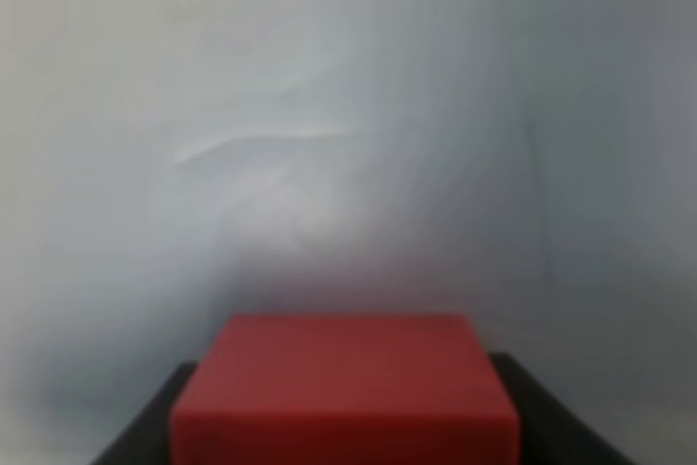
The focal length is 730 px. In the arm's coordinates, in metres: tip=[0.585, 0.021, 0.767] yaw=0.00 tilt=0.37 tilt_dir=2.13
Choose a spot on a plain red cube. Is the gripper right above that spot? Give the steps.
Plain red cube: at (348, 400)
Where the gripper would land: (328, 395)
Gap right in the picture ≈ 0.005 m
Gap up in the picture ≈ 0.005 m
Picture right, in the arm's axes = (cos(yaw), sin(yaw)) = (cos(0.00), sin(0.00)) = (1.000, 0.000)
Picture up, in the arm's axes = (-sin(yaw), cos(yaw)) = (0.000, 1.000)
Move = gap right × picture right + gap up × picture up = 0.005 × (1.000, 0.000) + 0.005 × (0.000, 1.000) = (0.005, 0.005) m
Target = tip + move = (0.585, 0.021) + (0.005, 0.005) = (0.590, 0.026) m
Distance to move = √(0.005² + 0.005²) = 0.007 m
Lined up (within 0.02 m)? 0.007 < 0.02, so yes
